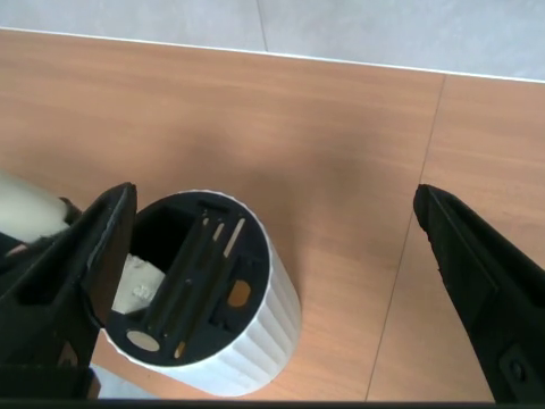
1. What's the depth of point x=126, y=316 in this frame?
Close to 28.9 cm.
2. If I drew a straight line from point x=176, y=278 to point x=246, y=64, how long would it be?
Roughly 51.4 cm in a straight line.
3. Could you work out the distance between point x=299, y=207 and point x=137, y=356?
Close to 30.3 cm.
